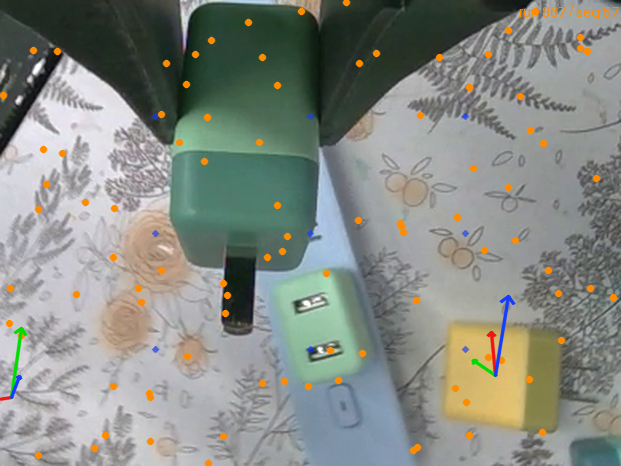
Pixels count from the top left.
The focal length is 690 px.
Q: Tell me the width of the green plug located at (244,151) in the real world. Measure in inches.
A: about 1.0 inches
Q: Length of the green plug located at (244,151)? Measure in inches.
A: about 2.4 inches
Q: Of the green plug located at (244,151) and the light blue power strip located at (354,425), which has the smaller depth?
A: the green plug
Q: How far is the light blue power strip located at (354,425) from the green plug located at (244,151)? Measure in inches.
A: about 7.8 inches
